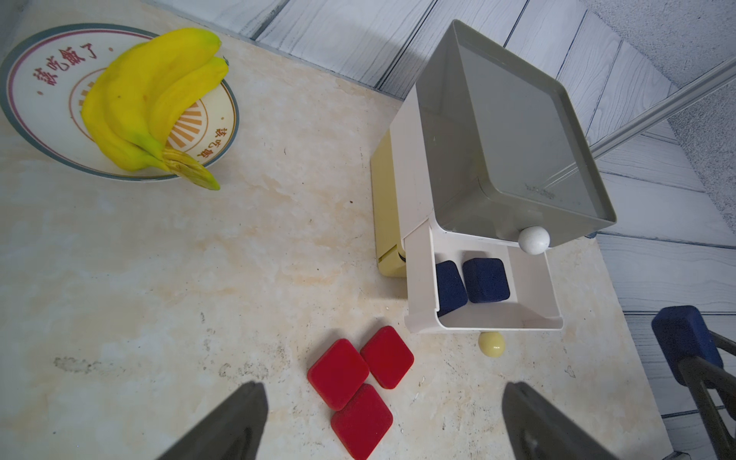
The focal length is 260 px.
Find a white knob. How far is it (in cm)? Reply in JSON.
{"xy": [533, 237], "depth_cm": 26.0}
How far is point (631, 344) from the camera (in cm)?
61.2
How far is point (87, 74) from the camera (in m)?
0.29
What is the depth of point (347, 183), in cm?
40.5
